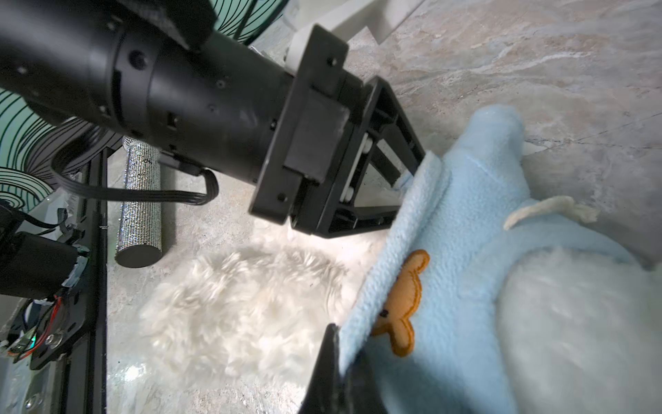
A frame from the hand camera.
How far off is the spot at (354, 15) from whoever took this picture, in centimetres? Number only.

12.1

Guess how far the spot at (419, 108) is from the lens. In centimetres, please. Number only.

24.2

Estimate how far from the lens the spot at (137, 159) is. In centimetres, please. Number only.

32.1

